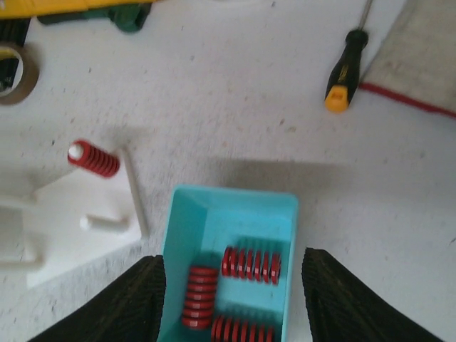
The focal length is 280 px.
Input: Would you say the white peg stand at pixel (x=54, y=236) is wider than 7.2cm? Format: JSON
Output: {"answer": true}
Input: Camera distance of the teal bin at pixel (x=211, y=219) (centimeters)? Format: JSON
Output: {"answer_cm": 29.7}
